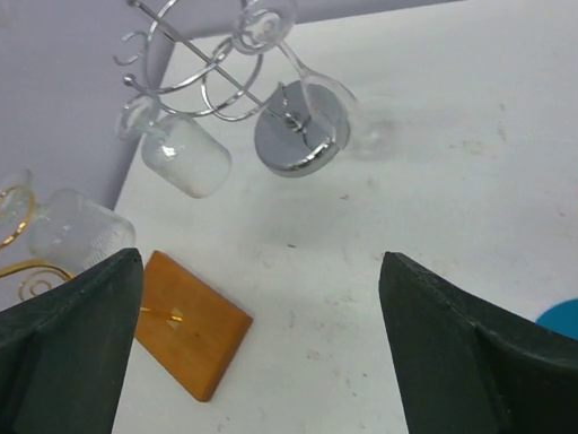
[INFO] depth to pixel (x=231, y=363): 0.625 meters
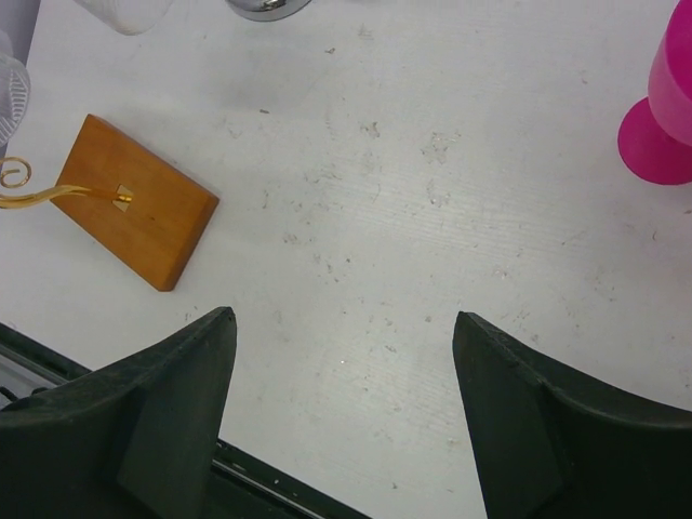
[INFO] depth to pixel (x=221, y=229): 0.509 meters
